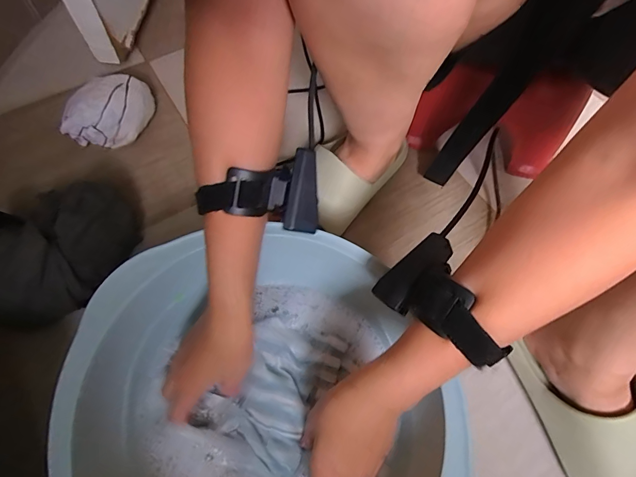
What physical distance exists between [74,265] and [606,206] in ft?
1.456

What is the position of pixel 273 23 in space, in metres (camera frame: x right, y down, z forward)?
(-0.030, -0.145, 0.252)

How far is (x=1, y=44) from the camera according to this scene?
58.8 centimetres

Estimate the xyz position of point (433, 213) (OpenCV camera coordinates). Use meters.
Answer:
(0.155, -0.034, 0.513)

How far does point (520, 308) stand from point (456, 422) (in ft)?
0.419

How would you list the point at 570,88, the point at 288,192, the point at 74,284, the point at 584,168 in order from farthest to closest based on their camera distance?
the point at 570,88 → the point at 74,284 → the point at 288,192 → the point at 584,168

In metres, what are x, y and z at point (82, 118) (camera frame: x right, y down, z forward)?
(-0.312, -0.158, 0.484)

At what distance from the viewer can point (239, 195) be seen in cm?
27.9

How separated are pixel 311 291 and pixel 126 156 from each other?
348 mm

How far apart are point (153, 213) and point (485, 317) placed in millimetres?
422

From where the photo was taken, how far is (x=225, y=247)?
0.295 m

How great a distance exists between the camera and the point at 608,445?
356 mm

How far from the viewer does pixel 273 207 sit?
30.9cm

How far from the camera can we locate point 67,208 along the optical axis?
388 mm

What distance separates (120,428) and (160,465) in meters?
0.051

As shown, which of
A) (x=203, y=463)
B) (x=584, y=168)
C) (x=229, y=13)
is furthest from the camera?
(x=203, y=463)

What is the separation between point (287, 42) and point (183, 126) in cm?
33.8

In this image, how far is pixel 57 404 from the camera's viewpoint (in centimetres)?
28.5

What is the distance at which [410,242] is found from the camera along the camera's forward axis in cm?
49.3

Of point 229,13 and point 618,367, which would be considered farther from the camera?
point 618,367

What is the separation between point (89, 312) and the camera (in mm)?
314

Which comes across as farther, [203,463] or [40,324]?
[40,324]

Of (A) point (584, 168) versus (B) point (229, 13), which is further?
(B) point (229, 13)
